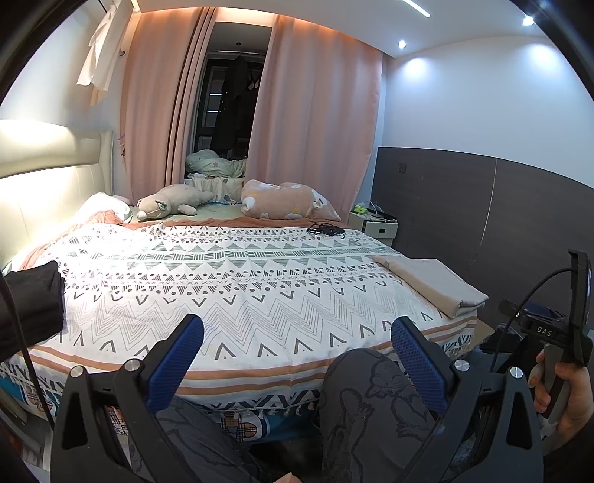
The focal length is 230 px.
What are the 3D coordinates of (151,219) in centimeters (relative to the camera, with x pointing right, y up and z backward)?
(-88.1, 19.6, -119.6)

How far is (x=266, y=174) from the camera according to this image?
5.751 feet

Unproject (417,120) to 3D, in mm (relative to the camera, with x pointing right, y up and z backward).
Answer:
(1106, 1191, -1610)

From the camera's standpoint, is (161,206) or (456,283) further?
(161,206)

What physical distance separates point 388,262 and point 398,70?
2200 mm

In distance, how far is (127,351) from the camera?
1.079ft

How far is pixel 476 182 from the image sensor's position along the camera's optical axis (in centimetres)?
120.4

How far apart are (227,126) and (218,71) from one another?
78.3 cm

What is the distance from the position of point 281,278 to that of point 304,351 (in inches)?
12.22

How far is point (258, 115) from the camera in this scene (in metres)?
1.558

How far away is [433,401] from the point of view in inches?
2.56

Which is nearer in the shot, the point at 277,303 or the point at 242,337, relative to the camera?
the point at 242,337

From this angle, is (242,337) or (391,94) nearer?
(242,337)

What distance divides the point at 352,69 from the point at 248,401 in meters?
2.414

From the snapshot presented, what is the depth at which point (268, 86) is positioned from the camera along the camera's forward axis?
147.1 cm

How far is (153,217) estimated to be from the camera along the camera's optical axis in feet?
3.868

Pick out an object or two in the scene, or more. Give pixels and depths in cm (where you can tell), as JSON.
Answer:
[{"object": "dark folded garment", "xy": [32, 301]}, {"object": "folded beige cloth", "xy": [434, 284], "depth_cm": 63.7}, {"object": "bed", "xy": [223, 282], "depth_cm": 63.8}, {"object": "orange pillow", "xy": [286, 201], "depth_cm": 141.0}, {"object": "plush toy", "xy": [171, 201], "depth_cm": 127.6}]

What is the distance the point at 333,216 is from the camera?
4.956ft
